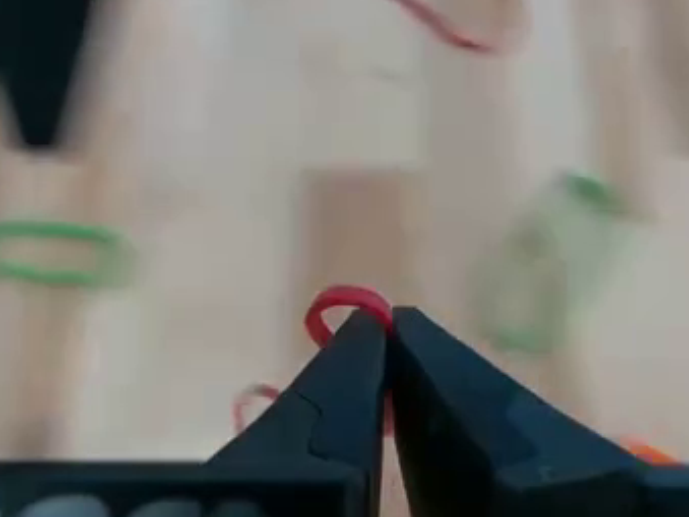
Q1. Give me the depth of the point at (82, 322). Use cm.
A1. It's 26.6 centimetres away.

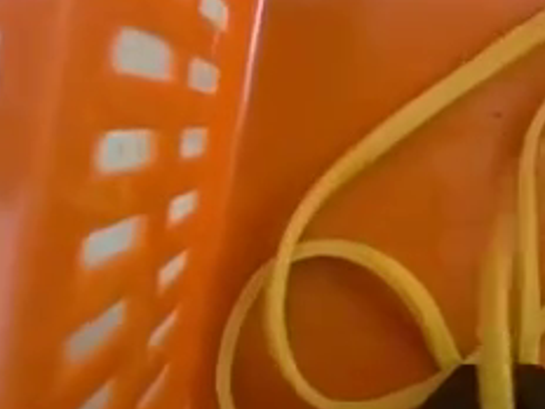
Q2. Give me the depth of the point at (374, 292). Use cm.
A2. It's 10.6 centimetres away.

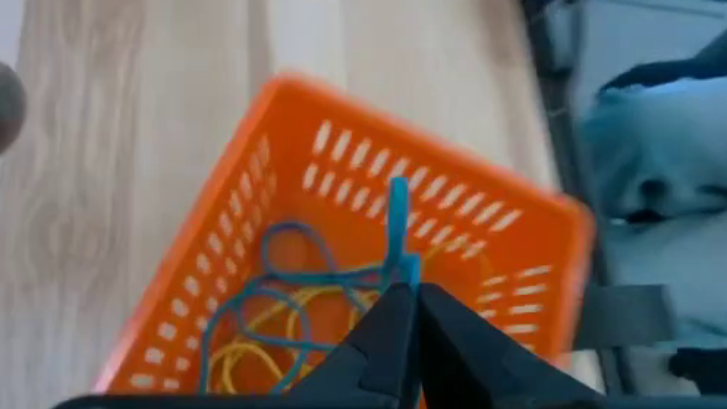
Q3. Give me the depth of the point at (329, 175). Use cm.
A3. It's 17.6 centimetres away.

